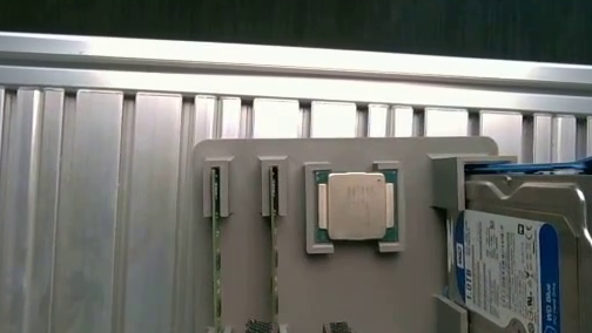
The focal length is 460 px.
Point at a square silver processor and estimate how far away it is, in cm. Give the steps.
Location: (357, 218)
Opposite edges: (357, 172), (357, 239)
Size in pixels = 239 - 172 = 67 px
True size: about 4.3 cm
Depth = focal length * true size / size in pixels = 460 * 4.3 / 67 = 29.5 cm
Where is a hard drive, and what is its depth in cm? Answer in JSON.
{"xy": [532, 270], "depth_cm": 21.3}
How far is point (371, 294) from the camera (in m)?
0.309
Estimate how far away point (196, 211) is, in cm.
30.8
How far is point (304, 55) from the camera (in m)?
0.321
